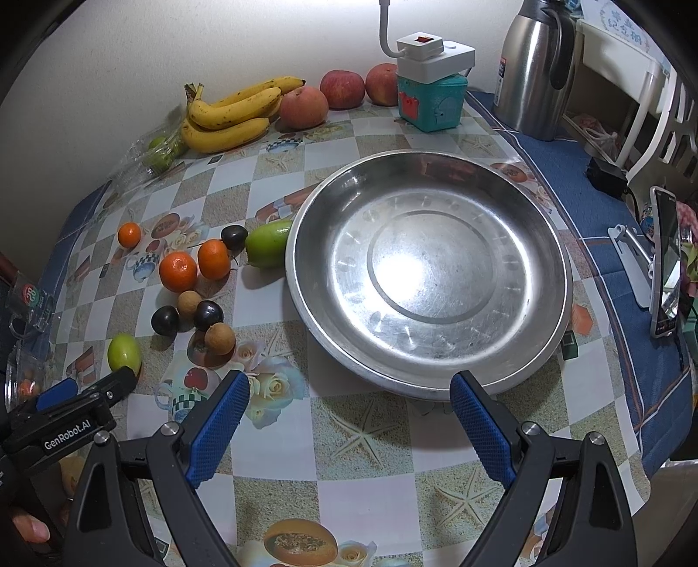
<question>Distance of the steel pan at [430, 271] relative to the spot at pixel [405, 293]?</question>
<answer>30 millimetres</answer>
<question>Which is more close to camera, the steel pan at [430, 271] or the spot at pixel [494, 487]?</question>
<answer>The spot at pixel [494, 487]</answer>
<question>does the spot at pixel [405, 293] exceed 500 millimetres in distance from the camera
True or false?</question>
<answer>False</answer>
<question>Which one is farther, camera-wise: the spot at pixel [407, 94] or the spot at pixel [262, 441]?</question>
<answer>The spot at pixel [407, 94]</answer>
